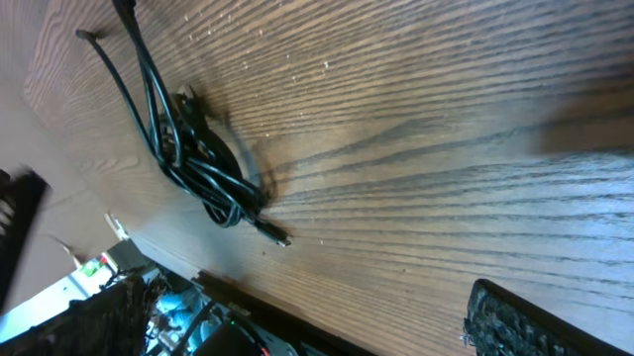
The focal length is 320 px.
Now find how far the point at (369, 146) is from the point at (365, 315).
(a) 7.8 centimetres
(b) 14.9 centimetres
b
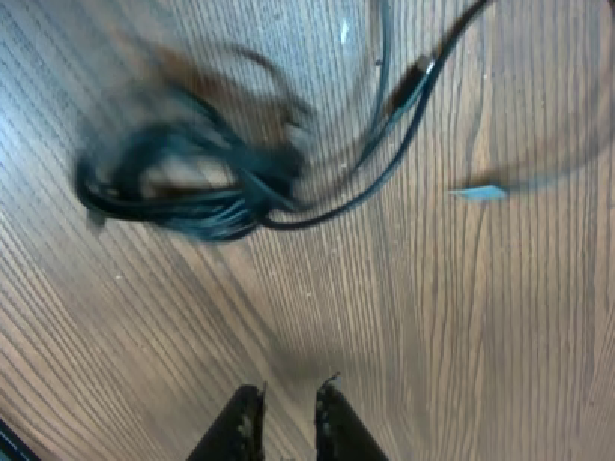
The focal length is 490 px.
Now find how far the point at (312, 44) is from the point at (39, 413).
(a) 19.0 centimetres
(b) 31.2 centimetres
b
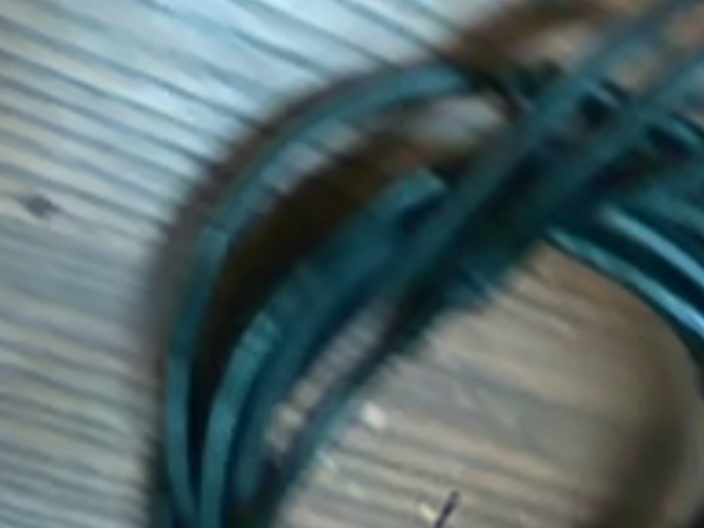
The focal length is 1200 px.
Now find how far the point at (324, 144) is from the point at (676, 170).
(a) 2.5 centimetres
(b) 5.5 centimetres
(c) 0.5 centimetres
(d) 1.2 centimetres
b
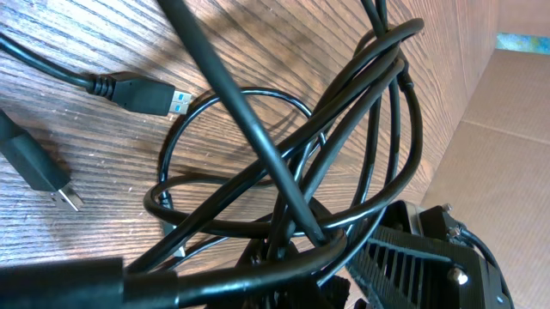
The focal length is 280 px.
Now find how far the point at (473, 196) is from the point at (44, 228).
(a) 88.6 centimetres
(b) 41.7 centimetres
a
